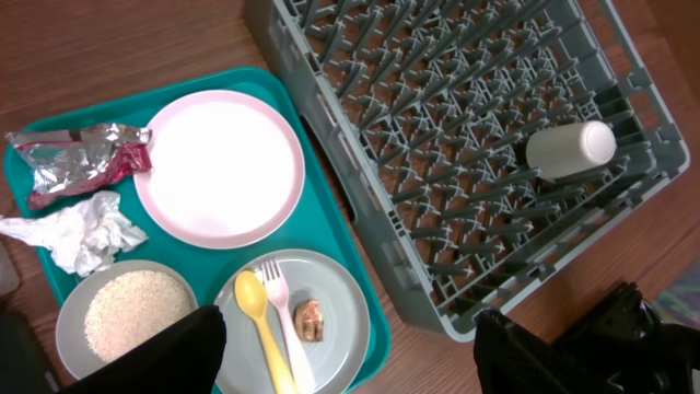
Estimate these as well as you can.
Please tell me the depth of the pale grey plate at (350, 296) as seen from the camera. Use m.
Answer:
I'd estimate 0.44 metres.
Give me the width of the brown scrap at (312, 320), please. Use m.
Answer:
Looks like 0.03 metres.
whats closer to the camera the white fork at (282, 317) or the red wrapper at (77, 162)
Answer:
The red wrapper sits closer.
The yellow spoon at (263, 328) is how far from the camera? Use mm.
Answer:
That's 399 millimetres.
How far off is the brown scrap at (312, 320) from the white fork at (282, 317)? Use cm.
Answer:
Best guess: 3 centimetres.
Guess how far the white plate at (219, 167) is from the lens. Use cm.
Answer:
I'd say 42 centimetres.
